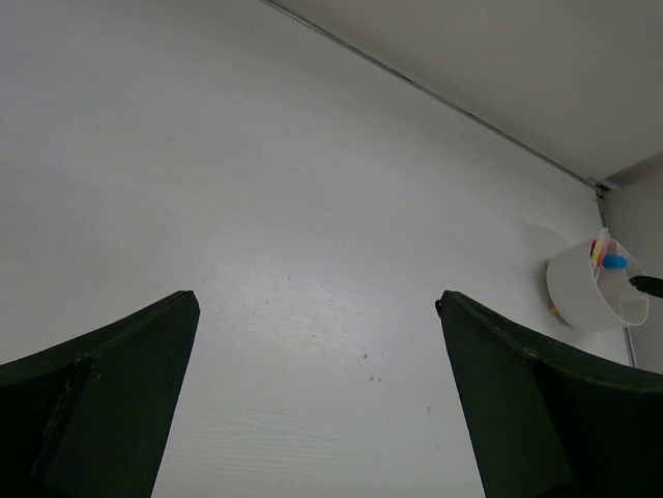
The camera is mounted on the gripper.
depth to the spot at pixel (118, 57) (centimetres): 46.4
camera depth of the spot at pixel (314, 391) (centimetres): 44.0
nearest pick (the spot at pixel (90, 260), the spot at pixel (328, 275)): spot at pixel (90, 260)
the spot at pixel (159, 56) distance from lens (centimetres): 48.9
more distant: the spot at pixel (288, 467) or the spot at pixel (344, 220): spot at pixel (344, 220)
true distance the spot at pixel (328, 275) to the spot at pixel (314, 391) (centimetres): 13.7
